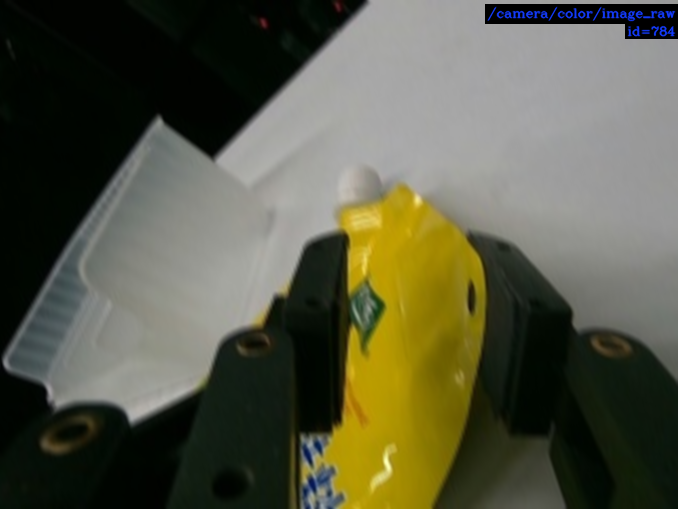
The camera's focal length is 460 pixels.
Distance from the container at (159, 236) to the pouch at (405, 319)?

18.7 centimetres

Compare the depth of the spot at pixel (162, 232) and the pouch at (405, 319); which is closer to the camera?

the pouch at (405, 319)

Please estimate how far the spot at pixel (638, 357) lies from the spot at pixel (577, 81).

12.2 centimetres

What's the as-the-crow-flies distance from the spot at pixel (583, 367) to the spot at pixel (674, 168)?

8.1 centimetres

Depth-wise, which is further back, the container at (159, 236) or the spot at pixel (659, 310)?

the container at (159, 236)

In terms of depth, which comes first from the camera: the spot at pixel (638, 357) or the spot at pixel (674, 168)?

the spot at pixel (638, 357)

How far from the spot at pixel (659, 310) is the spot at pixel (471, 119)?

11.6 centimetres

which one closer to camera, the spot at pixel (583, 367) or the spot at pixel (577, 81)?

the spot at pixel (583, 367)

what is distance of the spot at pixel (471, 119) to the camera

19.2 centimetres

